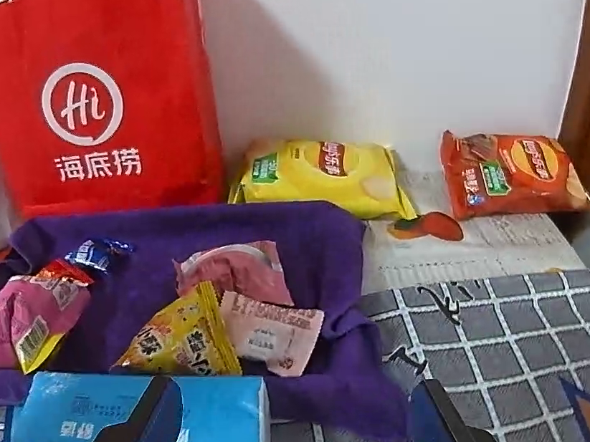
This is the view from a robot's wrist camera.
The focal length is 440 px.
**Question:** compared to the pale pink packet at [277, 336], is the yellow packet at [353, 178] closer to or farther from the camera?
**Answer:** farther

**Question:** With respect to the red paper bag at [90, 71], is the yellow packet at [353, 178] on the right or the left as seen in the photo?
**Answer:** right

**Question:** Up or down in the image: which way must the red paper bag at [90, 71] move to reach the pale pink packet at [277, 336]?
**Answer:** down

